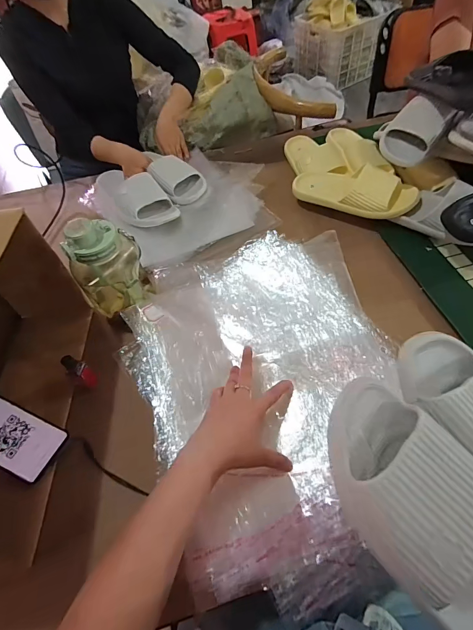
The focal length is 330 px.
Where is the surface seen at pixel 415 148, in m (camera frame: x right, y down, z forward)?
(0.369, -0.343, 0.648)

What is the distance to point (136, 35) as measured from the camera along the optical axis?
2.950 ft

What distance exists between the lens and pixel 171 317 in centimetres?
55.0

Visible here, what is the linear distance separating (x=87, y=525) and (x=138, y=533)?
0.192 meters

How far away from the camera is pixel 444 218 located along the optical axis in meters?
0.572

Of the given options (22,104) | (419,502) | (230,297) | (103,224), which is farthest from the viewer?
(22,104)

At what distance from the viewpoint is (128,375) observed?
0.574 meters

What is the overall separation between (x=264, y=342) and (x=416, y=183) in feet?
1.781

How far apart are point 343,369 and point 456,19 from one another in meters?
1.060

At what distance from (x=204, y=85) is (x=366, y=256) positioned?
33.25 inches

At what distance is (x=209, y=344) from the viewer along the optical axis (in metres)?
0.550

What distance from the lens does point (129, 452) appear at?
0.544 m

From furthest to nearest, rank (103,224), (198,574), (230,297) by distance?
(230,297)
(103,224)
(198,574)

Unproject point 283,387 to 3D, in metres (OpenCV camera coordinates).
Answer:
(0.067, 0.101, 0.476)

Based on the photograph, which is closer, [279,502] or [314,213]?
[279,502]

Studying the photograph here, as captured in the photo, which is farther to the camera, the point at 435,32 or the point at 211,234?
the point at 435,32

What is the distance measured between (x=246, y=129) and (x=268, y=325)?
694 mm

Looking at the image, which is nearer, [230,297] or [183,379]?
[183,379]

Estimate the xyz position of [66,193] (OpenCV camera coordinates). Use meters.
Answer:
(-0.440, -0.319, 0.847)

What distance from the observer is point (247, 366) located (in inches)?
19.39

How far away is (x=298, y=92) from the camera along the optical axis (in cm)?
224.6

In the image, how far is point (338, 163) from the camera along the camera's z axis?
794 millimetres

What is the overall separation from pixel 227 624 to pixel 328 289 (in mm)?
549
